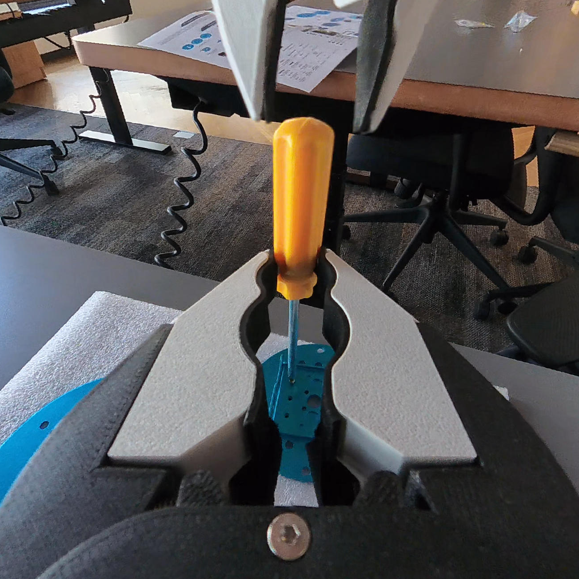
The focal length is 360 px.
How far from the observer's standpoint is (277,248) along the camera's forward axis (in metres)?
0.13

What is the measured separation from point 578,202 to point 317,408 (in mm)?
915

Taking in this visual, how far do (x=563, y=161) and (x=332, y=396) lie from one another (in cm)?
101.0

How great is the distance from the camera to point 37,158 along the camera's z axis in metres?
1.95

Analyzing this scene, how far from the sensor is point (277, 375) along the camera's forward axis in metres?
0.21

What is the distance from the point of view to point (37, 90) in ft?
8.79

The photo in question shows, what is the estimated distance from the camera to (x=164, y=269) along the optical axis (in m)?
0.29

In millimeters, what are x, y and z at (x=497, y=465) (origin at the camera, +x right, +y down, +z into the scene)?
(36, 31, 62)

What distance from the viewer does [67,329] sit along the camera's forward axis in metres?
0.24

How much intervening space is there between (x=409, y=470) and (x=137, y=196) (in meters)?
1.82

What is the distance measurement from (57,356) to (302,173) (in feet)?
0.68

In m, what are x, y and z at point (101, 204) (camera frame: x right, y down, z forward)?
(-0.839, -0.384, 1.631)

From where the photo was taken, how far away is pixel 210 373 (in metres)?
0.08

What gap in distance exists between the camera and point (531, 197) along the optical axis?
61.27 inches

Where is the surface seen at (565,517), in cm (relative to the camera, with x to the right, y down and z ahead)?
(4.3, 3.5, 5.4)

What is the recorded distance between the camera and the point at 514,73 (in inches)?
16.70
